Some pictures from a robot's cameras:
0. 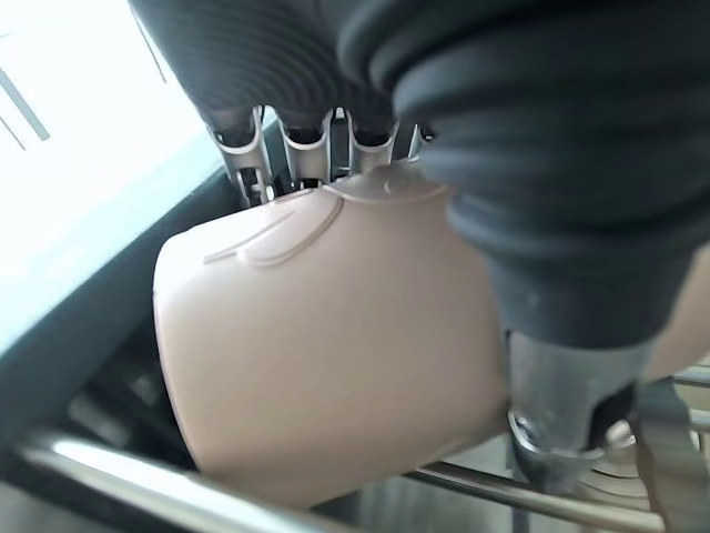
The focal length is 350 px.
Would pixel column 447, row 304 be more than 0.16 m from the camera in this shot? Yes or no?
no
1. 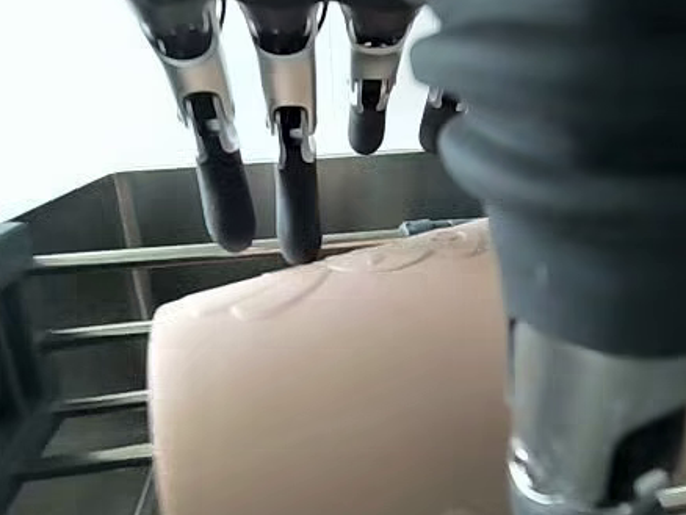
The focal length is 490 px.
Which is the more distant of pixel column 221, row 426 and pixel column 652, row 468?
pixel column 221, row 426
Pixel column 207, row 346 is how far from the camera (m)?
0.117 m
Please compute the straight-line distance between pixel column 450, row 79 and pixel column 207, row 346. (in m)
0.083 m
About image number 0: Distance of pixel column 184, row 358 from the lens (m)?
0.083 m
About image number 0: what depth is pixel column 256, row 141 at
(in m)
0.117 m
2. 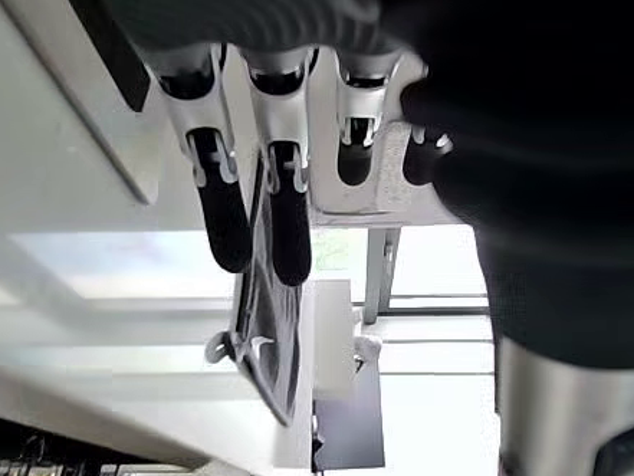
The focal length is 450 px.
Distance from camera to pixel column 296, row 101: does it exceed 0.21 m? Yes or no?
no
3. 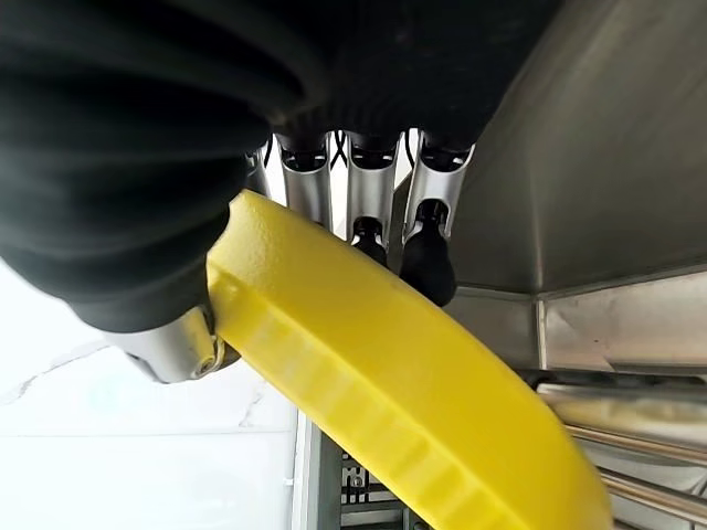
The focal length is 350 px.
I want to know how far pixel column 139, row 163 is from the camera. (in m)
0.045 m
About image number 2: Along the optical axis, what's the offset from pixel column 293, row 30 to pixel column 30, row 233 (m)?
0.056 m
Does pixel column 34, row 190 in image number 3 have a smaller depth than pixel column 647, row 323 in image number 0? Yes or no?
yes
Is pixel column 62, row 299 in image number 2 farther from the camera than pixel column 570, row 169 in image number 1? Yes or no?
yes
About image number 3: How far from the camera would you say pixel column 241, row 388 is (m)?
0.428 m
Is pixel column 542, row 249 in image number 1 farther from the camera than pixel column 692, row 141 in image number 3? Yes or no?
no
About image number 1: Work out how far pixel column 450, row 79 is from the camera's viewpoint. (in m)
0.064 m
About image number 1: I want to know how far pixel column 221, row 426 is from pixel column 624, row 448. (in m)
0.077 m
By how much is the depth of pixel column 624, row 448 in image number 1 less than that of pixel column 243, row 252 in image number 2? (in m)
0.079 m
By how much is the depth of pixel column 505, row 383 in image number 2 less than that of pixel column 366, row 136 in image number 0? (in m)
0.043 m
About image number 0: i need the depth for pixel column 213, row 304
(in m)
0.087 m
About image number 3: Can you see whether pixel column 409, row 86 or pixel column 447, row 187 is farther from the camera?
pixel column 447, row 187
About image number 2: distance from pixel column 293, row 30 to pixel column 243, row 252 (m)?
0.085 m
